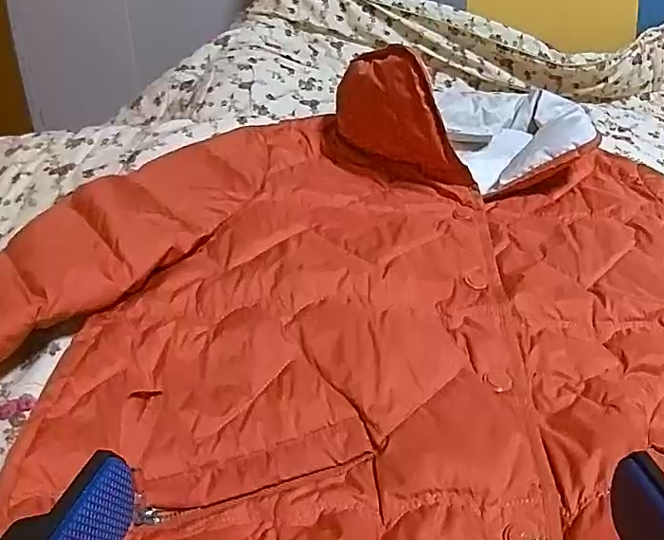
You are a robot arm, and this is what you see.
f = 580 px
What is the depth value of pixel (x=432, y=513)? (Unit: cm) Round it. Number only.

24

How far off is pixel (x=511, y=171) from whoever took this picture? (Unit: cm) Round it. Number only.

48

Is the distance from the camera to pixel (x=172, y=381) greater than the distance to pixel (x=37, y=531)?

yep

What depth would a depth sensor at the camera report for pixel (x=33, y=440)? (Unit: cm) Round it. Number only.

27

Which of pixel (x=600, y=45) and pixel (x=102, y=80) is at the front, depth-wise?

pixel (x=600, y=45)

